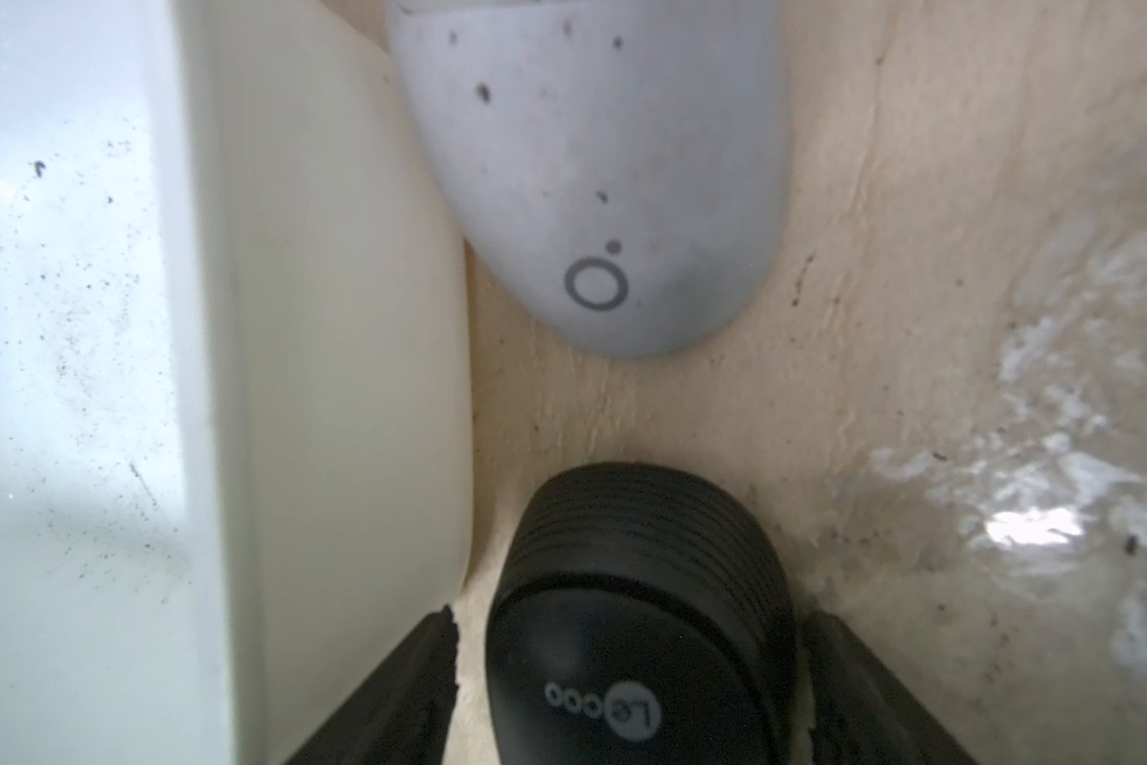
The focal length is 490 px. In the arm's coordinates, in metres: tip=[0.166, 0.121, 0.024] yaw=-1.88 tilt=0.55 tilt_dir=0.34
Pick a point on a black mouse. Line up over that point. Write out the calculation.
Black mouse: pixel (639, 700)
Where the gripper would land: (633, 647)
Offset right in the picture ≈ 0.004 m
Offset up in the picture ≈ -0.003 m
Picture right, in the arm's axes = (cos(yaw), sin(yaw)) = (cos(-1.88), sin(-1.88)) = (-0.304, -0.953)
Picture up, in the arm's axes = (-sin(yaw), cos(yaw)) = (0.953, -0.304)
Move = offset right · picture right + offset up · picture up = 0.004 · (-0.304, -0.953) + (-0.003) · (0.953, -0.304) = (-0.004, -0.003) m
New position = tip + move = (0.166, 0.121) + (-0.004, -0.003) = (0.162, 0.118) m
Length of the move = √((-0.004)² + (-0.003)²) = 0.005 m
Lined up before the move (within 0.02 m)? 0.005 < 0.02, so yes
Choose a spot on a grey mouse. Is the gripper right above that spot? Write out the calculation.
Grey mouse: pixel (591, 160)
Where the gripper would land: (633, 647)
Offset right in the picture ≈ 0.000 m
Offset up in the picture ≈ 0.080 m
Picture right, in the arm's axes = (cos(yaw), sin(yaw)) = (cos(-1.88), sin(-1.88)) = (-0.304, -0.953)
Picture up, in the arm's axes = (-sin(yaw), cos(yaw)) = (0.953, -0.304)
Move = offset right · picture right + offset up · picture up = 0.000 · (-0.304, -0.953) + 0.080 · (0.953, -0.304) = (0.076, -0.024) m
New position = tip + move = (0.166, 0.121) + (0.076, -0.024) = (0.242, 0.097) m
Length of the move = √(0.076² + (-0.024)²) = 0.080 m
Lined up (within 0.02 m)? 0.080 ≥ 0.02, so no
